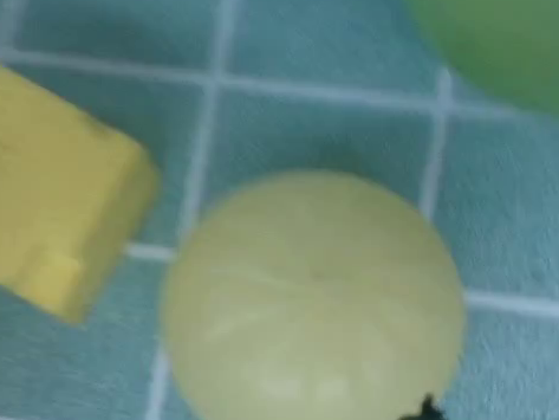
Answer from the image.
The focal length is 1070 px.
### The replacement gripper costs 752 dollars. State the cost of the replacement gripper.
752 dollars

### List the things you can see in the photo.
A pale round bun-like object, a yellow block, part of a green object, a teal surface with white grid lines

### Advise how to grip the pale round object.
Close the gripper gently around its sides, since it may be soft and could be squashed.

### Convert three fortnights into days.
Three fortnights are 42 days.

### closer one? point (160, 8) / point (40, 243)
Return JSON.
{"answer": "point (40, 243)"}

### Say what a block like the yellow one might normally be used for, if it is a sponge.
Wiping or cleaning surfaces

